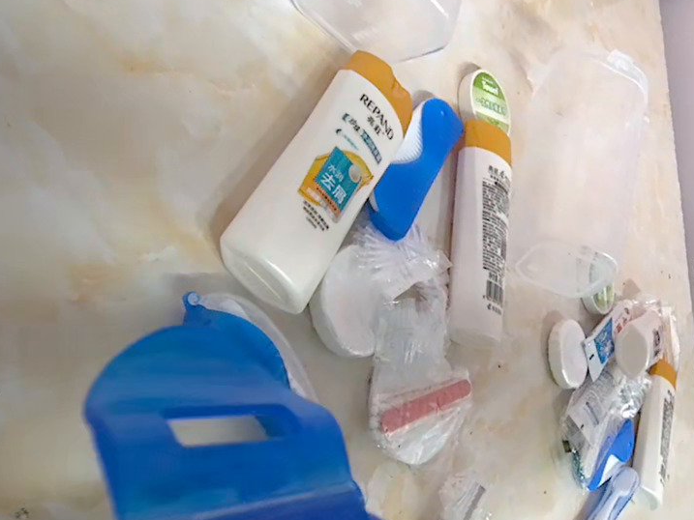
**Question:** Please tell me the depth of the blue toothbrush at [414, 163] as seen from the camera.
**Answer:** Around 33 centimetres.

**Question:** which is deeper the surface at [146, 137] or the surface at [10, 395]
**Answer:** It would be the surface at [146, 137].

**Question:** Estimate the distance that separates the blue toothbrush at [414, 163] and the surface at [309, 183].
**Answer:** 9 centimetres

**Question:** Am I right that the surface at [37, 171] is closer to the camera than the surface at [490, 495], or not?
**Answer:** yes

